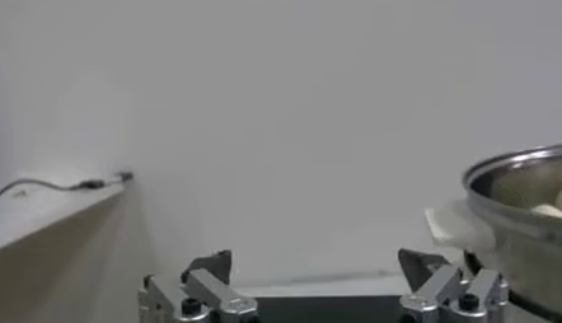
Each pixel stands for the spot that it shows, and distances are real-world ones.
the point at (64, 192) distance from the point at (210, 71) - 0.30 m
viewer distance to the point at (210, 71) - 0.68 m
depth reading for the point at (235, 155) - 0.70 m
